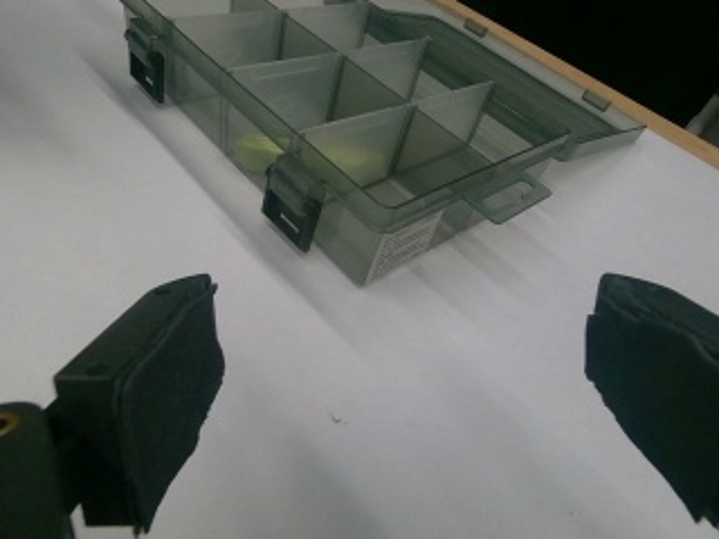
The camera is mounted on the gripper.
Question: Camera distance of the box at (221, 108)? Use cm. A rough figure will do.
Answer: 21 centimetres

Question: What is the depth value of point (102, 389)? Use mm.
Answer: 60 millimetres

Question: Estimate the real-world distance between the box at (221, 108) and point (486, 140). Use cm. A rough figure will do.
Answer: 14 centimetres

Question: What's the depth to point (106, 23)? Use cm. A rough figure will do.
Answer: 29 centimetres

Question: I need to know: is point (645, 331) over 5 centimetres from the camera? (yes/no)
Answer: Yes

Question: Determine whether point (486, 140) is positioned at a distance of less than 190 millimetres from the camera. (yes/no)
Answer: No

